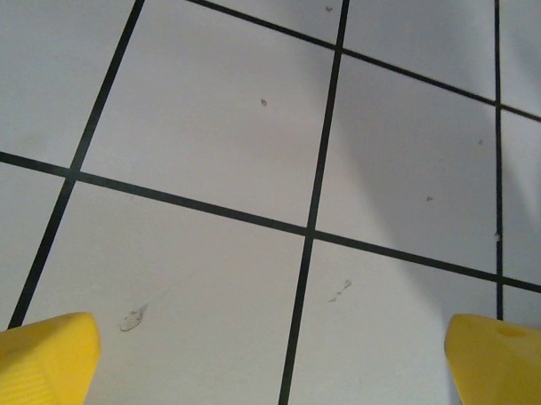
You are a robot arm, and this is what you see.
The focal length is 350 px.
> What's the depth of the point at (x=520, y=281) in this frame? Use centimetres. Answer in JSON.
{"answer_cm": 17.5}
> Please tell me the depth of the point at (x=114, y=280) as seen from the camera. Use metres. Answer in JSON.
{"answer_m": 0.131}
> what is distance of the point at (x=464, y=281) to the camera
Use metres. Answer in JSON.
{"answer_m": 0.167}
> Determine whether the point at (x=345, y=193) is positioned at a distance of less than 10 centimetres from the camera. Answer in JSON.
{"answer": false}
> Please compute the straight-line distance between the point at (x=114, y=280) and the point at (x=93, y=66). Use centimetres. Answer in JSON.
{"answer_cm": 9.2}
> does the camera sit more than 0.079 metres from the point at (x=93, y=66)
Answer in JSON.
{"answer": true}
